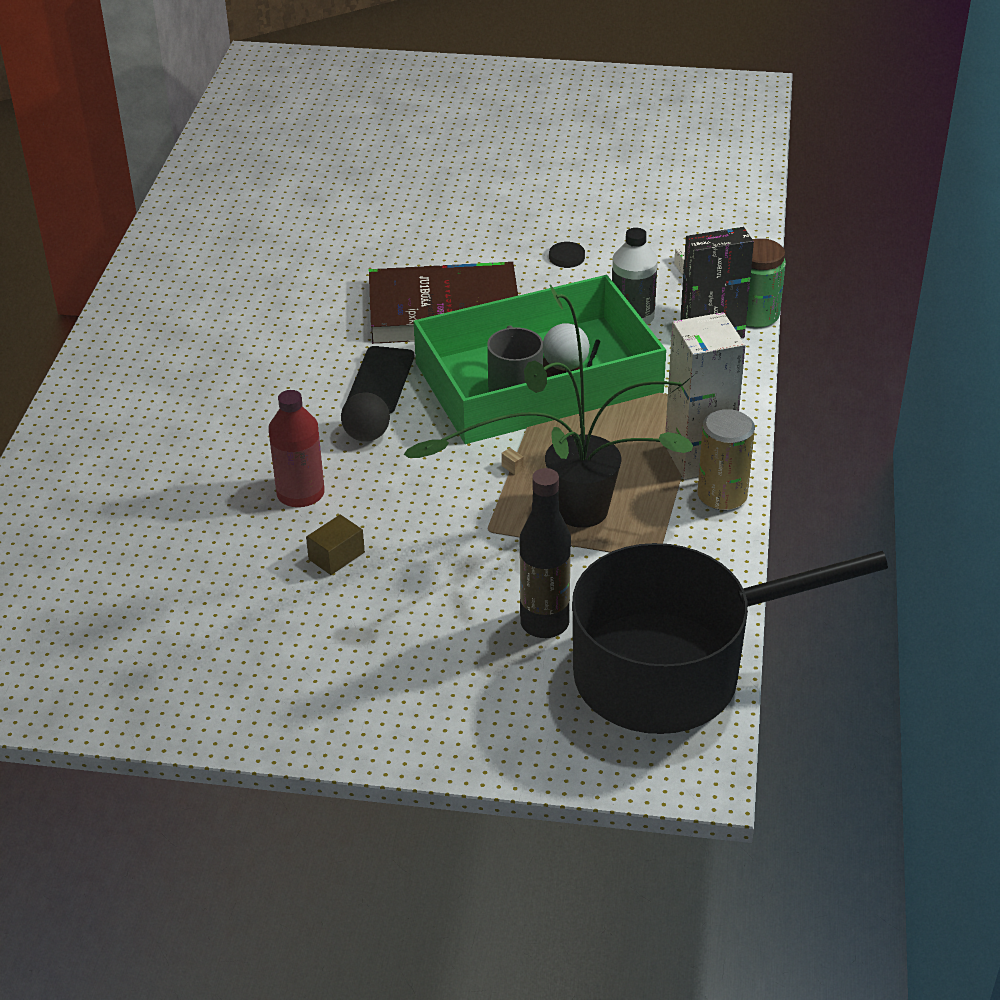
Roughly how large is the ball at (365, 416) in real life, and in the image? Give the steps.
Physical size ≈ 6.5 cm
Edge pixels: (365, 393), (365, 441)
Size in pixels = 441 − 393 = 48 px
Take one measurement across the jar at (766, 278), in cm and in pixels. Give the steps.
Physical size ≈ 12.6 cm
Edge pixels: (762, 326), (770, 240)
Size in pixels = √((770 − 762)² + (326 − 240)²) = 86 px
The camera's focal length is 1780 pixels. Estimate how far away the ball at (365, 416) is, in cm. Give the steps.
Distance = focal length × physical size ÷ size in pixels = 1780 × 6.5 ÷ 48 = 241.0 cm
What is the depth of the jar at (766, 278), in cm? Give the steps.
Distance = focal length × physical size ÷ size in pixels = 1780 × 12.6 ÷ 86 = 260.8 cm
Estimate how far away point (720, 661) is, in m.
1.988
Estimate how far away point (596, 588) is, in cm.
211.3
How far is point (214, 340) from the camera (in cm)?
262.2
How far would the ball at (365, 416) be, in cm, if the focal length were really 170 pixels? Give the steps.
Distance = focal length × physical size ÷ size in pixels = 170 × 6.5 ÷ 48 = 23.0 cm
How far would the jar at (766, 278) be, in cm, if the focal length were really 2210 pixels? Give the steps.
Distance = focal length × physical size ÷ size in pixels = 2210 × 12.6 ÷ 86 = 323.8 cm
